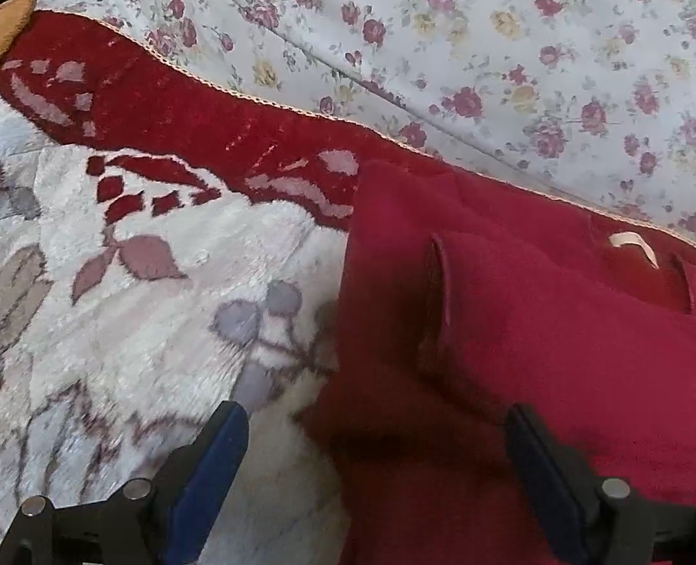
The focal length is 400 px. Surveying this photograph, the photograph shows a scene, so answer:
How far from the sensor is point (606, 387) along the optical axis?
13.1 cm

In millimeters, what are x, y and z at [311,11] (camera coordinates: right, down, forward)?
(-35, -229, 279)

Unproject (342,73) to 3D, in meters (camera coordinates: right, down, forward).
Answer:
(-0.007, -0.174, 0.300)

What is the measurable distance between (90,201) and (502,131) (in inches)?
12.72

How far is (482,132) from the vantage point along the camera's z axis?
301mm

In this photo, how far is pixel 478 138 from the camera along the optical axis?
304 millimetres

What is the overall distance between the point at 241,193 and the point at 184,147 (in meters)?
0.082

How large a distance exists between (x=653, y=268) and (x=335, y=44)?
12.24 inches

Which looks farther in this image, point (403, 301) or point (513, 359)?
point (403, 301)

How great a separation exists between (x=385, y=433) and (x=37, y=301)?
0.210 meters

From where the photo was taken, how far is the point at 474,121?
0.298m

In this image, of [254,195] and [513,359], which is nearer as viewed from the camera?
[513,359]

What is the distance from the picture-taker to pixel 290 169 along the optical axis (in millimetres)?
251

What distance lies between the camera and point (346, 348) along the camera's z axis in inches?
5.66

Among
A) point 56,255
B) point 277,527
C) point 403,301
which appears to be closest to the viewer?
point 277,527

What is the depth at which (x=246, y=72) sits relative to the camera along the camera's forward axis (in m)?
0.313

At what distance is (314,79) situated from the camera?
0.308m

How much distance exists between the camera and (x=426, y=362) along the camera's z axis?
13.1 centimetres

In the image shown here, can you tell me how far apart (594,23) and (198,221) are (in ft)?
1.147

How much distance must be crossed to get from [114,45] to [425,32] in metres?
0.271

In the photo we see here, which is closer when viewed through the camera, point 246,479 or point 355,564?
point 355,564

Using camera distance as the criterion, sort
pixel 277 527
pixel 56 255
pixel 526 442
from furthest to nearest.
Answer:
pixel 56 255 > pixel 277 527 > pixel 526 442

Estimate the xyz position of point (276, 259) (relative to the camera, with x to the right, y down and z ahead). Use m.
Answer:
(-0.036, -0.011, 0.197)
